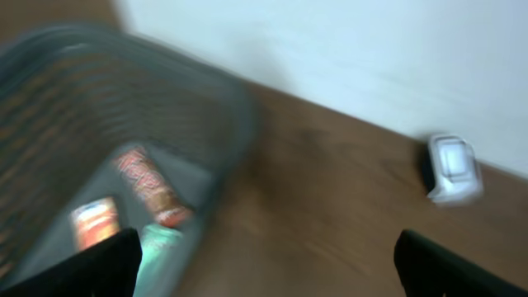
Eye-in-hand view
The distance separating the basket at (103, 93) from the fingertips is 392 millimeters.
